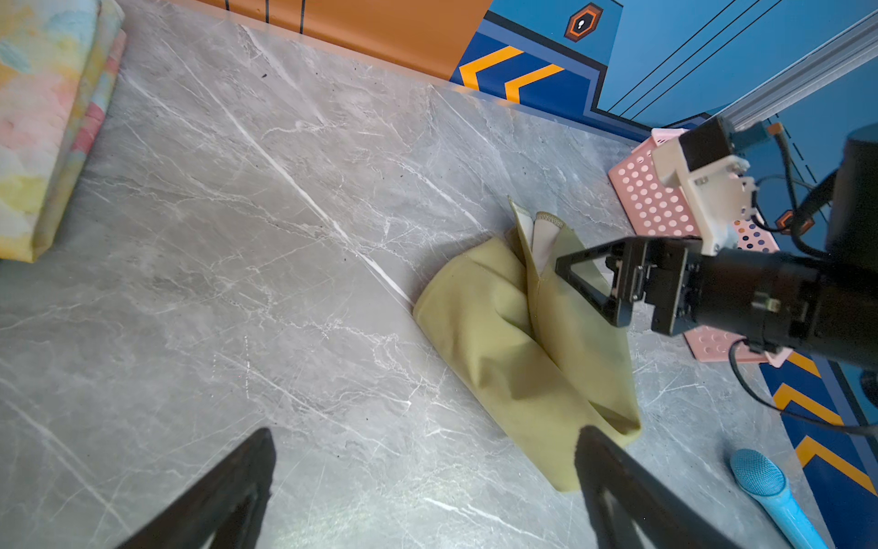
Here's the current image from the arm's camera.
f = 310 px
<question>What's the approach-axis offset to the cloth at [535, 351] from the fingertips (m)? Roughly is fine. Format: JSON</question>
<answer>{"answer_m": 0.16}</answer>
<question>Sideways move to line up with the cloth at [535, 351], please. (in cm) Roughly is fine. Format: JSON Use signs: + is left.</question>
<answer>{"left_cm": -10}</answer>
